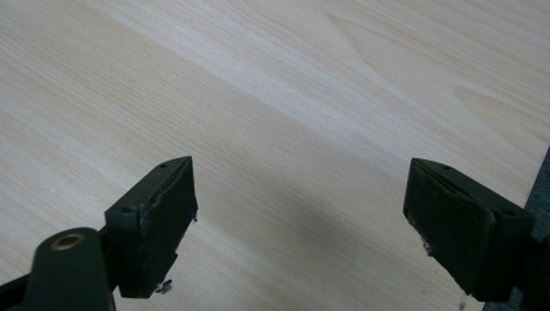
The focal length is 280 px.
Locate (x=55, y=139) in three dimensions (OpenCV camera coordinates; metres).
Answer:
(-0.124, -0.009, 0.159)

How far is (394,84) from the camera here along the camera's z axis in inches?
6.48

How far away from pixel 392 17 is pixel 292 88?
0.079m

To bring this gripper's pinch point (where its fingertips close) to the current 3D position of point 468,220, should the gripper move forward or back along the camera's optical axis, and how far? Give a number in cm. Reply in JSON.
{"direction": "back", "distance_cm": 4.4}

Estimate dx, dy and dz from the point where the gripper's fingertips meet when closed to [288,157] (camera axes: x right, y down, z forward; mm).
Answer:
(-1, -5, 43)

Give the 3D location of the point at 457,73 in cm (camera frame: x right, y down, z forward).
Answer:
(10.8, -4.9, 16.6)

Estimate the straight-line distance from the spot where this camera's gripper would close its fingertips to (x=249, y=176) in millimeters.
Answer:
47

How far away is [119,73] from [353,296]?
18.0 centimetres

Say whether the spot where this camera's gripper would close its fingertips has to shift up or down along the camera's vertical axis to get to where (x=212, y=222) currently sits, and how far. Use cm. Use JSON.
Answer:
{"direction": "down", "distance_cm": 2.9}

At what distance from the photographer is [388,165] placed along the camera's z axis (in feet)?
0.506

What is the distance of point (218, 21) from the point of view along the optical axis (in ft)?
0.574

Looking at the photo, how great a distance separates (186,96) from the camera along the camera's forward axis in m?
0.164

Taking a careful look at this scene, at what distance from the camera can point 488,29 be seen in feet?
0.566

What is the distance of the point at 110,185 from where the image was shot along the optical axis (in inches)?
6.00

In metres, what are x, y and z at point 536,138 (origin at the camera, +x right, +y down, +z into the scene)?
(0.147, -0.010, 0.157)

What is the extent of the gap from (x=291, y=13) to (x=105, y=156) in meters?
0.139

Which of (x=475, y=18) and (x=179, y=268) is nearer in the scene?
(x=179, y=268)

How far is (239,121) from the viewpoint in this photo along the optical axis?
16.0 centimetres

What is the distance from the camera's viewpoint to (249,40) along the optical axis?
0.172 meters

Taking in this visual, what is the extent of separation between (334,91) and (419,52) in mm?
59

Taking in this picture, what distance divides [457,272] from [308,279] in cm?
8.1

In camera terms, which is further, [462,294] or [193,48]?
[193,48]

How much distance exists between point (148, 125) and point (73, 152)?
0.044 metres

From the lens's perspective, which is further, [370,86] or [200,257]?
[370,86]

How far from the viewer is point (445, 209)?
0.249 feet
